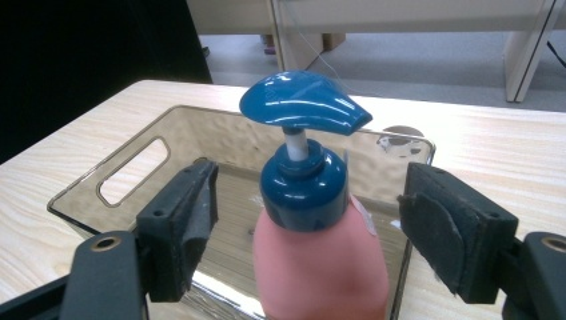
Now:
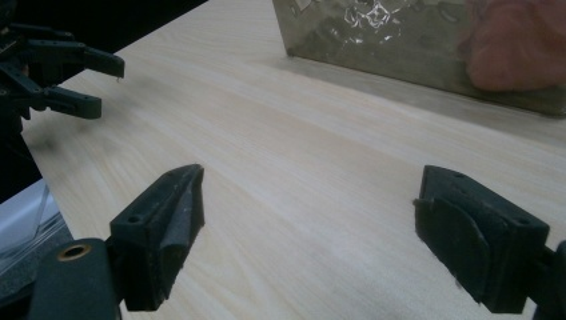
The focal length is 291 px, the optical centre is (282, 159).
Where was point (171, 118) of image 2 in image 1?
out of view
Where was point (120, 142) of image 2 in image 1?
out of view
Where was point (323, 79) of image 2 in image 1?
hidden
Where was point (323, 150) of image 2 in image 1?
out of view
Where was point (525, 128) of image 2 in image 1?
out of view
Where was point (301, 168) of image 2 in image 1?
out of view
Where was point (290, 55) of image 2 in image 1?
hidden
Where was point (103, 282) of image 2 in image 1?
on the gripper
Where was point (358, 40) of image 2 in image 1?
hidden
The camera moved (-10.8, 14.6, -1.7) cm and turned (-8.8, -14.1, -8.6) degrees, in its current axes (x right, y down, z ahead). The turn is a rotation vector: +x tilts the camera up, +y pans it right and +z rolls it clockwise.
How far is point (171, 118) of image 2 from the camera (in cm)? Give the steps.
Same point in image 1: out of view, so can't triangulate
Estimated depth ≈ 30.7 cm
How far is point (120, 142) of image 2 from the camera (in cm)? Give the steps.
Same point in image 1: out of view, so can't triangulate
Estimated depth ≈ 30.0 cm
